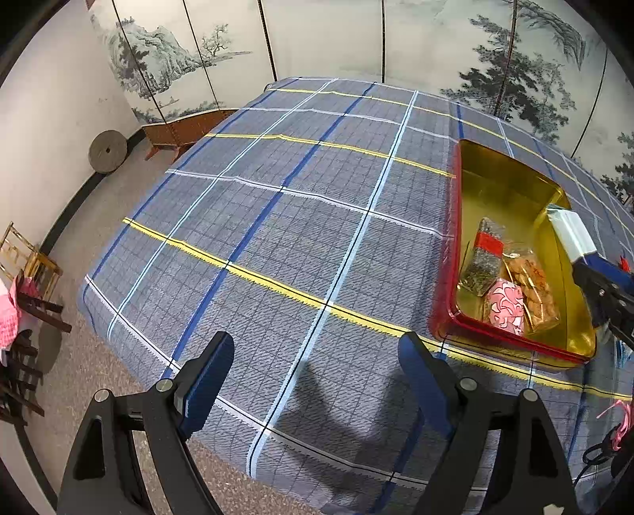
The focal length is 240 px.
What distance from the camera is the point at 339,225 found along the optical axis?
0.770ft

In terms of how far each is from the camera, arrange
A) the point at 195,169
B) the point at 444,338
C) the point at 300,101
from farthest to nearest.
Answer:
the point at 300,101, the point at 195,169, the point at 444,338

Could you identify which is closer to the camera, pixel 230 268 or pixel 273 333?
pixel 273 333

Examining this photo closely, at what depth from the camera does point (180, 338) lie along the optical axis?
19.0cm

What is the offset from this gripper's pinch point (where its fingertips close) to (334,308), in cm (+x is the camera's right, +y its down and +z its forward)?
(1.5, -0.4, 6.3)

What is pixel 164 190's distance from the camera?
0.989 feet

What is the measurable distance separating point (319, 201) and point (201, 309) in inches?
6.33

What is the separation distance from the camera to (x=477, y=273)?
6.52 inches

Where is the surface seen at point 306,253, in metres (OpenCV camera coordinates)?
(-0.009, -0.015, 0.221)

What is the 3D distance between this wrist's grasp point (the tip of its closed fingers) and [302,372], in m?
0.058

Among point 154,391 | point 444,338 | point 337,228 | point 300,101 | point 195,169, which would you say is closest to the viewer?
point 154,391

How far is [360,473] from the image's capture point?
0.126 meters

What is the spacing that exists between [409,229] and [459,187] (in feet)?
0.213

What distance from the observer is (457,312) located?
134 mm

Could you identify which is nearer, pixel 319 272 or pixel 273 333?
pixel 273 333

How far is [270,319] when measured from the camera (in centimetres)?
19.3

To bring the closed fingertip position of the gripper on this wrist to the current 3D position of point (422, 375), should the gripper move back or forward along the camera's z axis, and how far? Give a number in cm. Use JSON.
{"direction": "back", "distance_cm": 4.8}

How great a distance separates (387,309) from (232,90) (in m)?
1.410

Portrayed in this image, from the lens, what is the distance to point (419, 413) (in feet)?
0.474

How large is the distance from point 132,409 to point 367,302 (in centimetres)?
17.4

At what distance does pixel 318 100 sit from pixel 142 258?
16.55 inches

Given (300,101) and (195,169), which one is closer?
(195,169)

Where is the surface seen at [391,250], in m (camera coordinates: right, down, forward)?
(0.068, -0.018, 0.215)

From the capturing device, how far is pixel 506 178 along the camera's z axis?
23.4 cm

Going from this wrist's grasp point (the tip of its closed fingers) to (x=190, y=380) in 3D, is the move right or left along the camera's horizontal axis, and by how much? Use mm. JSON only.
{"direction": "left", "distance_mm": 45}

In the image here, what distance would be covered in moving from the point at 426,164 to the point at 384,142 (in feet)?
0.233

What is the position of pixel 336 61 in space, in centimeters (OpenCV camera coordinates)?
(8.4, -87.7, 74.9)
